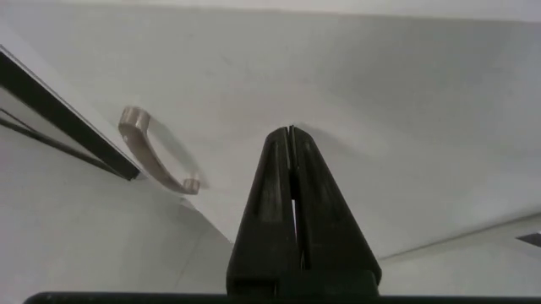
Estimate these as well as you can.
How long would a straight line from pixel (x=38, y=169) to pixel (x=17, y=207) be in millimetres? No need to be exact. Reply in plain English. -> Taking depth into account, pixel (x=38, y=169) and pixel (x=17, y=207) are 169 mm apart.
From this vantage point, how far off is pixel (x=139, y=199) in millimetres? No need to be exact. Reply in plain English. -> Relative to the camera, pixel (x=139, y=199) sits at a depth of 1063 mm.
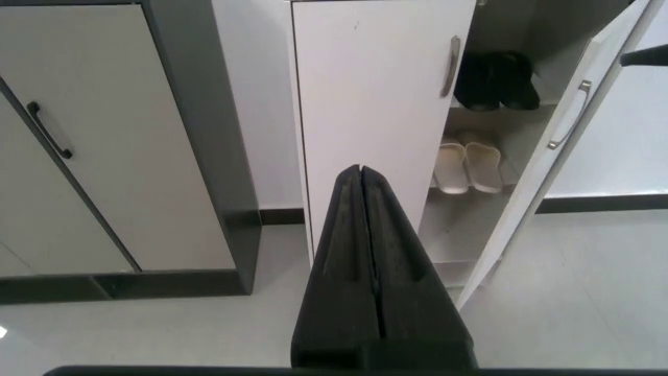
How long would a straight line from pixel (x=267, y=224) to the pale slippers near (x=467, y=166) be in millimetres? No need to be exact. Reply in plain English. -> Taking depth into account, pixel (x=267, y=224) and the pale slippers near (x=467, y=166) are 745 mm apart.
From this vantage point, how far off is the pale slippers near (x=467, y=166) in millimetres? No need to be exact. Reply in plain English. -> Relative to the camera, the pale slippers near (x=467, y=166) sit at a depth of 933 mm.
